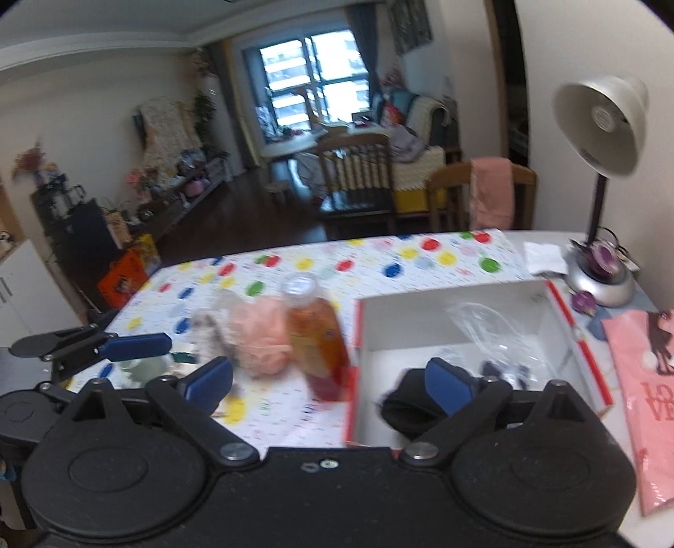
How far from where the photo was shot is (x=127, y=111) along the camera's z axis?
2580mm

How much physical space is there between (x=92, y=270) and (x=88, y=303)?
31.6 cm

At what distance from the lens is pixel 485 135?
1738mm

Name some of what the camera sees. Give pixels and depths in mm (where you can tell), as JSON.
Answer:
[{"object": "orange-filled bottle", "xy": [314, 333], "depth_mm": 342}, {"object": "crumpled clear plastic bag", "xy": [492, 333]}, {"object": "pink mesh puff", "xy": [259, 337]}, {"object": "desk lamp", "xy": [602, 127]}, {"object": "pink bag", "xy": [644, 401]}]

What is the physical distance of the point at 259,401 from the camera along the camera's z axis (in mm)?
441

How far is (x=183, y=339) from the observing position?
1.933 ft

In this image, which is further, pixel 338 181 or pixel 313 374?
pixel 338 181

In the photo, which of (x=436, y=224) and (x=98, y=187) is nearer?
(x=436, y=224)

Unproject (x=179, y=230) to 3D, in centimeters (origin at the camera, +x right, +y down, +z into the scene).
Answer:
(-174.5, -64.7, 329.1)

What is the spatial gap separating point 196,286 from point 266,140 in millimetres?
4592

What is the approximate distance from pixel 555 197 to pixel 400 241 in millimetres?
624

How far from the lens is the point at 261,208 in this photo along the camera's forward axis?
3212 mm

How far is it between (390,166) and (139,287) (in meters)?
2.201

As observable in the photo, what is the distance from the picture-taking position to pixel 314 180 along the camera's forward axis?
101.72 inches

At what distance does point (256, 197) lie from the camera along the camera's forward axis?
3.532 meters

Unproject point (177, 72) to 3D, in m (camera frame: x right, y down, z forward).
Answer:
(-2.195, -3.063, 3.333)

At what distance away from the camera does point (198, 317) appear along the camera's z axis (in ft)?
1.518

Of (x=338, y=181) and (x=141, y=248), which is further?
(x=141, y=248)
